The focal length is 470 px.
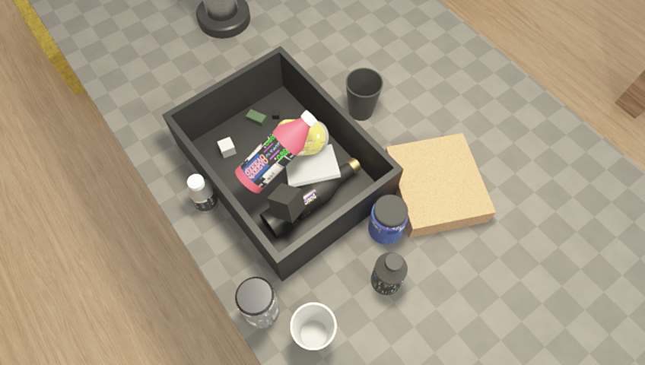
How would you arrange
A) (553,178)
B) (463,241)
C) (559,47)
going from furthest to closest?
(559,47) → (553,178) → (463,241)

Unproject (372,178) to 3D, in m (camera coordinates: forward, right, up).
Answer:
(1.015, 0.108, 0.009)

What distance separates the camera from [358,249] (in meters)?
0.948

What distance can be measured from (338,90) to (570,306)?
2.218 feet

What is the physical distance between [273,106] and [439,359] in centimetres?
65.1

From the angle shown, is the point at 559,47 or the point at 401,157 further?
the point at 559,47

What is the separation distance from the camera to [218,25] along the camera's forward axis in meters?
1.183

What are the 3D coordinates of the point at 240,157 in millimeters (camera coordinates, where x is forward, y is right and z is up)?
(1043, -182, 55)

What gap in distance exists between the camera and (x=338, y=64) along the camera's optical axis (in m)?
1.171

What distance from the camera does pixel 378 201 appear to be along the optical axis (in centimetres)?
88.5

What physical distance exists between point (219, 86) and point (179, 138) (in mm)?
144

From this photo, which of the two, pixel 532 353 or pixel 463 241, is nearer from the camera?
pixel 532 353

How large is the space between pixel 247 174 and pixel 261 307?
24.4 centimetres

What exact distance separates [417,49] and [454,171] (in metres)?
0.386

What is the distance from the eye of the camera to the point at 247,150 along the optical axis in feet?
3.449

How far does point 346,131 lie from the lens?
3.223 ft

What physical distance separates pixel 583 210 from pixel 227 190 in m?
0.738

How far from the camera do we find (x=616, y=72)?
2.057 meters

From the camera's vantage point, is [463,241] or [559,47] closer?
[463,241]

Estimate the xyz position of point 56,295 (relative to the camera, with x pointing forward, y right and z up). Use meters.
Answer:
(1.603, -0.911, -0.387)

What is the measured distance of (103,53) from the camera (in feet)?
3.891

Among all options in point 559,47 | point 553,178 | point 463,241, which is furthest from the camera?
point 559,47

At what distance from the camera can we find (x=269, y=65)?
3.422 ft
